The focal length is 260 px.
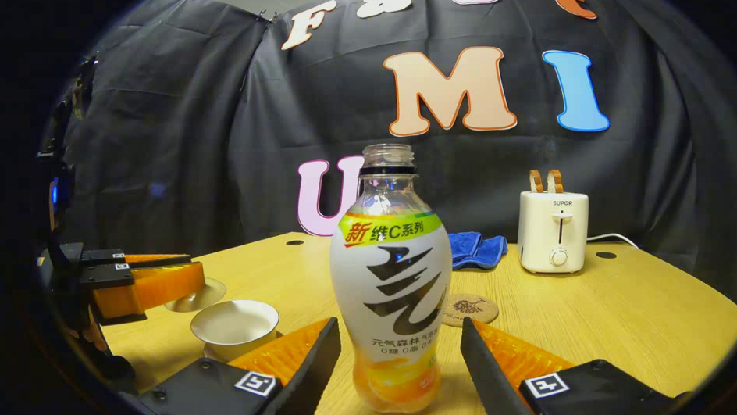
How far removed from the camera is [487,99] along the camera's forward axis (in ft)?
1.536

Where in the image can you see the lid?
[198,295]

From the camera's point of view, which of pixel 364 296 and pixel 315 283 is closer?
pixel 364 296

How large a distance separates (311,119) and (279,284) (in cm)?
57.0

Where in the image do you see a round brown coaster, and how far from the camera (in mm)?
(469, 309), 257 mm

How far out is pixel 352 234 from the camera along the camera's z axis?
98mm

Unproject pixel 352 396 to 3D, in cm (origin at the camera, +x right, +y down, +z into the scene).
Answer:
(-2.1, 16.7, 14.2)

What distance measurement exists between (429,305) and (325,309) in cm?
23.7

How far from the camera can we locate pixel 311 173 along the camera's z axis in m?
0.759

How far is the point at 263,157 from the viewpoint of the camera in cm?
85.3

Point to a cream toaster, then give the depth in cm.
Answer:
(552, 231), 28.7 cm

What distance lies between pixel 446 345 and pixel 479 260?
8.97 inches

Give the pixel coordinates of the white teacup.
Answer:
(235,321)

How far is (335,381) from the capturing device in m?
0.162

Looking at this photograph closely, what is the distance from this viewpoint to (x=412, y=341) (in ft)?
0.330

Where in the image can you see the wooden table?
(608, 317)

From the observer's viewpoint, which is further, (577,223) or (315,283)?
(315,283)

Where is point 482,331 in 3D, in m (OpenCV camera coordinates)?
(0.060, 0.077, 0.110)

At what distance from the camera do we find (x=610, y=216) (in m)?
0.371

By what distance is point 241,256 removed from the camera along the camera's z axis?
0.673 metres

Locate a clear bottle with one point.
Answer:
(391, 278)

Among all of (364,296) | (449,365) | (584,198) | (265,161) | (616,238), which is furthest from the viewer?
(265,161)

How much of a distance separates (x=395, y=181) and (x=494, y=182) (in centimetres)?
48.2
